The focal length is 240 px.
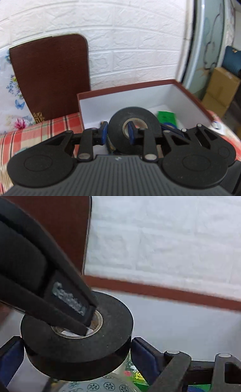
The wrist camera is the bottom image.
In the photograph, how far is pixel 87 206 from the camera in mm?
324

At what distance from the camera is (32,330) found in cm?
11.6

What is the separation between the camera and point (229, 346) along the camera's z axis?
11.29 inches

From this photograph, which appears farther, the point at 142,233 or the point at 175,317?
the point at 142,233

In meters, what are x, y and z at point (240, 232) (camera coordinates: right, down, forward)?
(0.234, -0.112, 0.399)

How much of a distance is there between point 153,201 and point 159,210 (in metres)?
0.019

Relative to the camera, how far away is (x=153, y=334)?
0.262m

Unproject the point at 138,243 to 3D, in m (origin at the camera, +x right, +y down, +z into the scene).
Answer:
(0.030, -0.080, 0.369)

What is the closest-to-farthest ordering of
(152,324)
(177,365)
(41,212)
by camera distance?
(177,365) → (152,324) → (41,212)

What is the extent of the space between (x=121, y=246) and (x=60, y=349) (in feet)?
0.900

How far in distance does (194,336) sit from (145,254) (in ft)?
0.540

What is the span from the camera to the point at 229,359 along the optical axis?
0.290 ft

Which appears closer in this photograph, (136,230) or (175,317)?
(175,317)

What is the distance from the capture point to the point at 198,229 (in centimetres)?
39.1

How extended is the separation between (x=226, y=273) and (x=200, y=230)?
0.331ft

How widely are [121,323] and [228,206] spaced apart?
368 mm

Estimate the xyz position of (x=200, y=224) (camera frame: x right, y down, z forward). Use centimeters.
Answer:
(14.6, -12.0, 38.9)

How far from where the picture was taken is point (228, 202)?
0.378 m

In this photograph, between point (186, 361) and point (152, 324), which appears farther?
point (152, 324)

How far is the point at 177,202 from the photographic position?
0.362 meters

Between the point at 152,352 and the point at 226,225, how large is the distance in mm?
375

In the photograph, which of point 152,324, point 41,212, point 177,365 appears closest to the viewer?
point 177,365

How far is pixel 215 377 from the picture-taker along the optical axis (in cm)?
7.6
